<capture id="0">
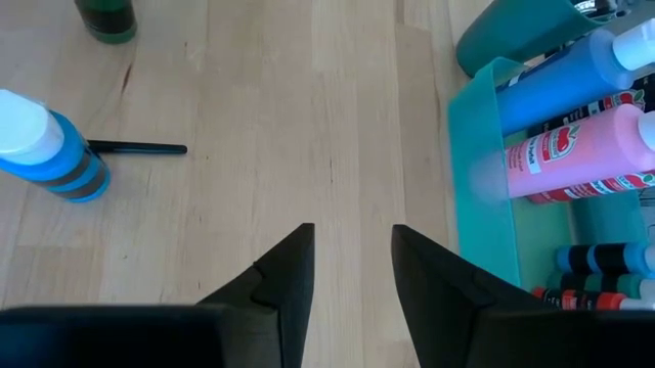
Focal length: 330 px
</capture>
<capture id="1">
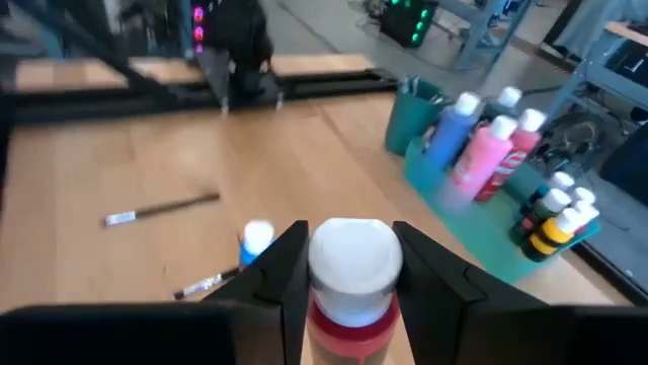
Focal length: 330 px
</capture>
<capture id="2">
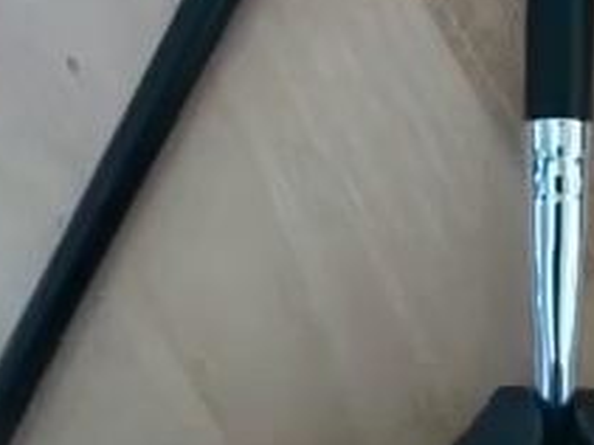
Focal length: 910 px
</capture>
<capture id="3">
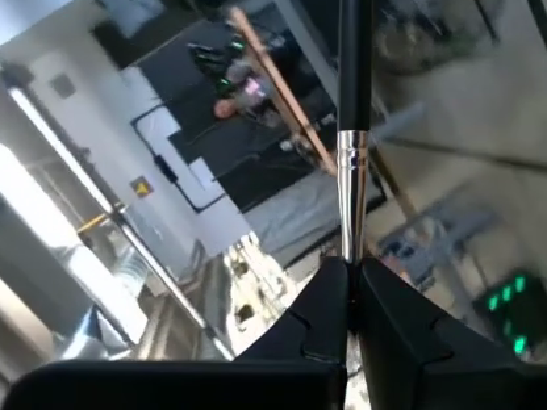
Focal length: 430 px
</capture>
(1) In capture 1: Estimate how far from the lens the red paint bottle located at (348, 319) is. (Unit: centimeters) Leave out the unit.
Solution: 9.3
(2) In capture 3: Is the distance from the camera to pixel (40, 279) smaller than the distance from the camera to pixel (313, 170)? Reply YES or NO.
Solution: YES
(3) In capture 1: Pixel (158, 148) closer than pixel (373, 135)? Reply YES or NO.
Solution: YES
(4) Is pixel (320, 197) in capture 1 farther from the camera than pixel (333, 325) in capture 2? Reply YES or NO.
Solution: YES
